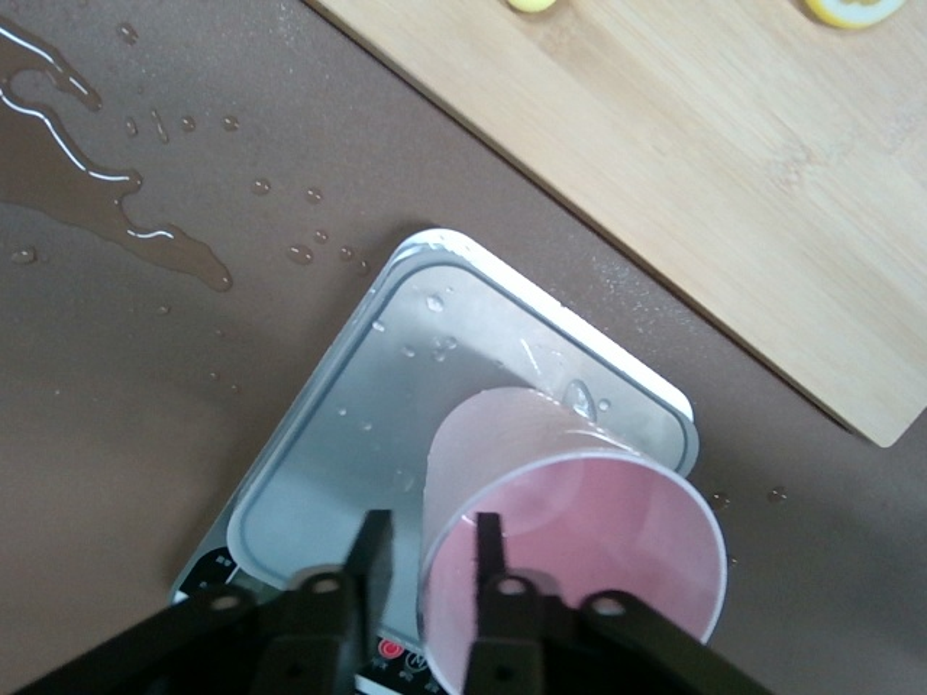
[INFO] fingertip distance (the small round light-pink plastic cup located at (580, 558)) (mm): 58
